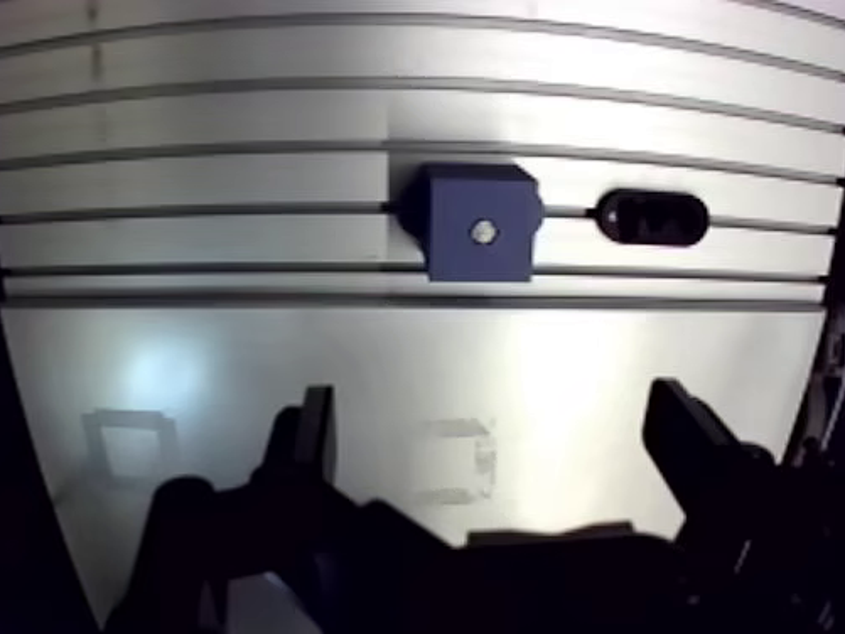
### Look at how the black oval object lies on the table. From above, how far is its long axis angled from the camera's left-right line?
Roughly 0°.

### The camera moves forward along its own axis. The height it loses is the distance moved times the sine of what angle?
Roughly 69°.

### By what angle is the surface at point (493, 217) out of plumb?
Roughly 85°.

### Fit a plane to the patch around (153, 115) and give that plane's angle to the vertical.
Roughly 90°.

